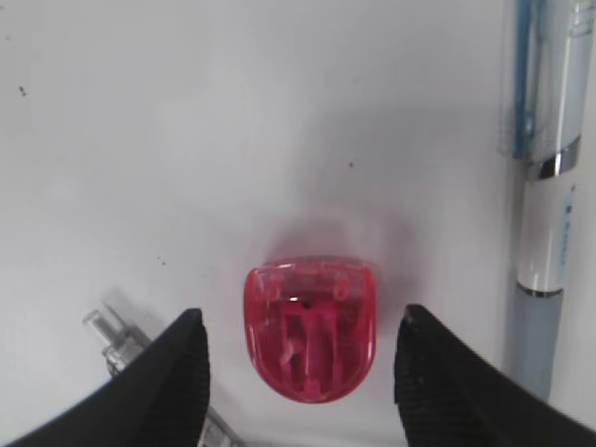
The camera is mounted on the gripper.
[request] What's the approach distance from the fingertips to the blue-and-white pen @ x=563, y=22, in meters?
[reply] Still 0.013 meters.
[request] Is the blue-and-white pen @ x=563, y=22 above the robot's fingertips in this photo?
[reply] Yes.
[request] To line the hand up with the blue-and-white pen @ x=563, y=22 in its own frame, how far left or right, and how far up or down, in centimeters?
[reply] It's 5.8 centimeters to the right and 6.8 centimeters up.
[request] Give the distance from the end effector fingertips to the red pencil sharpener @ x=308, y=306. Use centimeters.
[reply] Close to 1.1 centimeters.
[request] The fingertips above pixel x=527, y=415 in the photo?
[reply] Yes.
